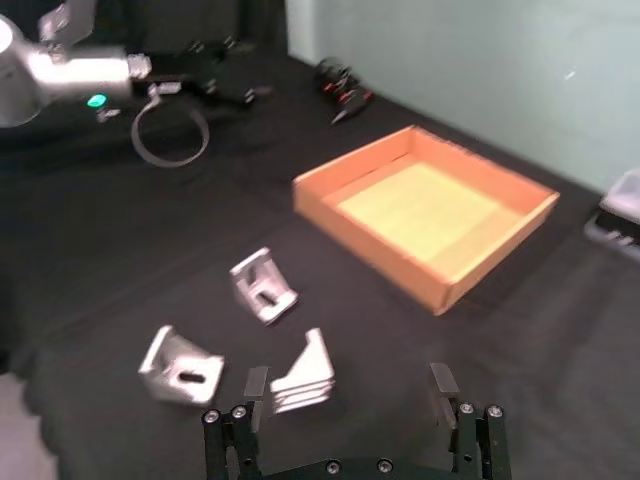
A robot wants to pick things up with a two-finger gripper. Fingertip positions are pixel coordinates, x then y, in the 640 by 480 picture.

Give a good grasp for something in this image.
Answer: [[232, 322], [280, 256]]

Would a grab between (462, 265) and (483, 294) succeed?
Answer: Yes

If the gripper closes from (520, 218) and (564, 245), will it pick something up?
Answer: No

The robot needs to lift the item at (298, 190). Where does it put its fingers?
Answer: [[478, 239], [521, 272]]

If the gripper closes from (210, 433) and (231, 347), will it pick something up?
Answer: No

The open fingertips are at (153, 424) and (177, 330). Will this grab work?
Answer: Yes

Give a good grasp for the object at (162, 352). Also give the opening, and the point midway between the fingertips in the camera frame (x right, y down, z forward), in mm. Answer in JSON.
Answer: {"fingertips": [[170, 410], [189, 340]], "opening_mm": 55, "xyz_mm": [-99, 95, 280]}

